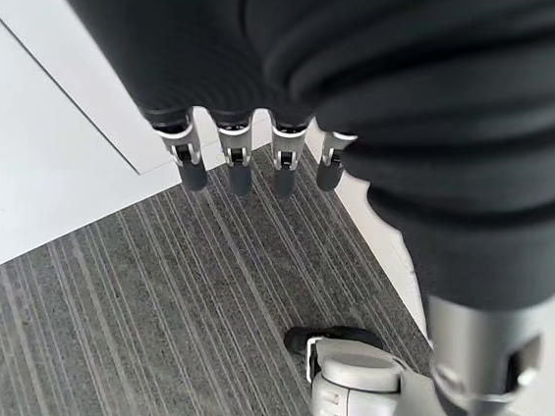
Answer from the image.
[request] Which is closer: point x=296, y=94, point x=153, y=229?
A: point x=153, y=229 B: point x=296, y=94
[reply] B: point x=296, y=94
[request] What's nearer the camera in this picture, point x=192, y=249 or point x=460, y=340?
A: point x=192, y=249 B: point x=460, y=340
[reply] B: point x=460, y=340
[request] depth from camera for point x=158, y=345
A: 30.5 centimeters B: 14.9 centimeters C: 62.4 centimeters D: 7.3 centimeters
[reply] C: 62.4 centimeters
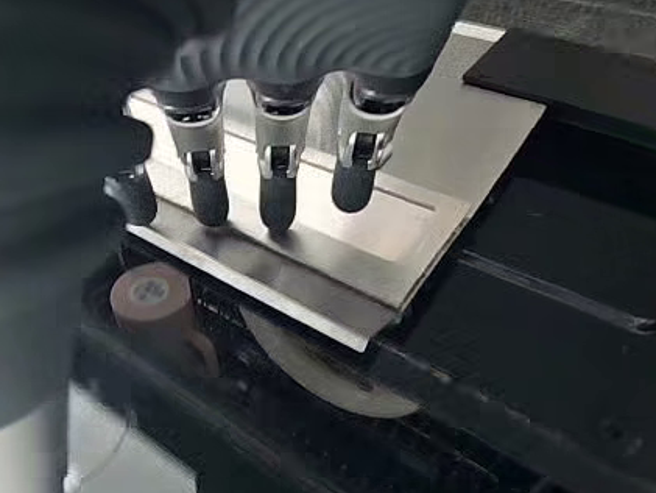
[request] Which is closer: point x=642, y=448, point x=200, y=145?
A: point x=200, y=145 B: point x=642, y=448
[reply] A: point x=200, y=145
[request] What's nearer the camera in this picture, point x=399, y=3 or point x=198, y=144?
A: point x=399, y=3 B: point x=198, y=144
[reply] A: point x=399, y=3
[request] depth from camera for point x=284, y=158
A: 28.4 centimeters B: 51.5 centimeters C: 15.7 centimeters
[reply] C: 15.7 centimeters
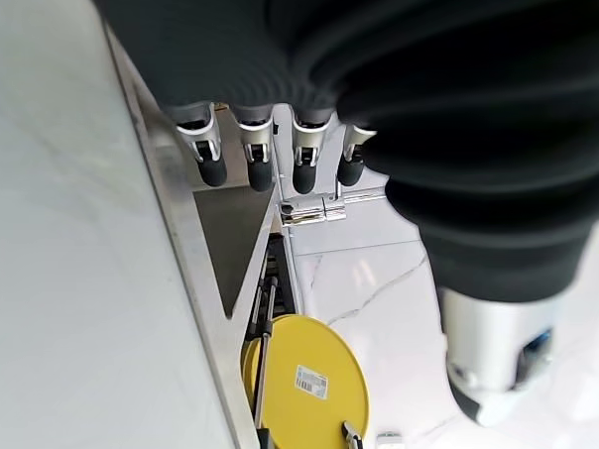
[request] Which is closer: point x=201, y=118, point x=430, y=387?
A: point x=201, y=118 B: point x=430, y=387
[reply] A: point x=201, y=118
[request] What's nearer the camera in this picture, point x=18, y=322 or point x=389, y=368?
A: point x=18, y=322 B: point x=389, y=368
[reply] A: point x=18, y=322
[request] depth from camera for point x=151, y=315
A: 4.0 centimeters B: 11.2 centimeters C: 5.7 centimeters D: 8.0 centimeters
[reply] D: 8.0 centimeters
